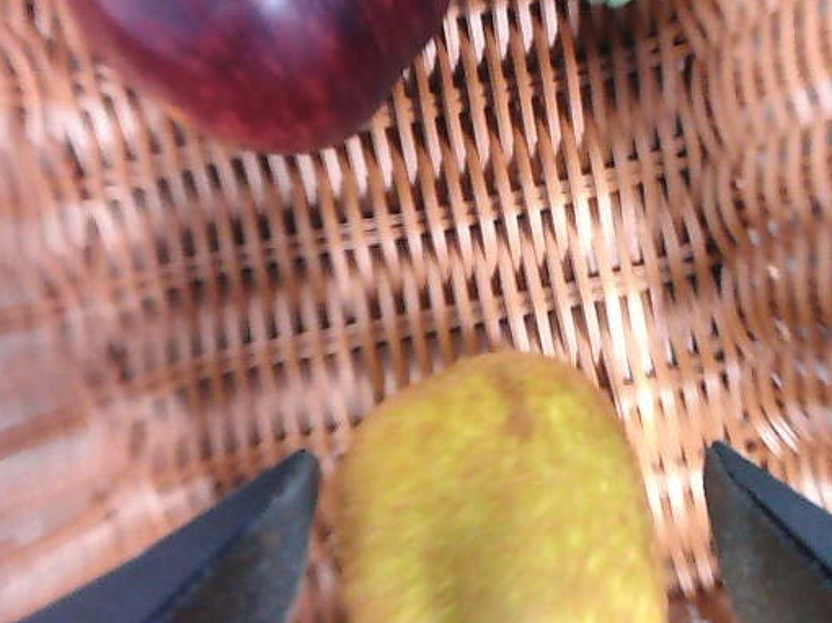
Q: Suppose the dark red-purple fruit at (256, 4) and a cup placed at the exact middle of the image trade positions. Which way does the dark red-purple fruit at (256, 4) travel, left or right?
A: Right.
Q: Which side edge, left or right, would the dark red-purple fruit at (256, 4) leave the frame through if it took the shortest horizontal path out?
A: Left.
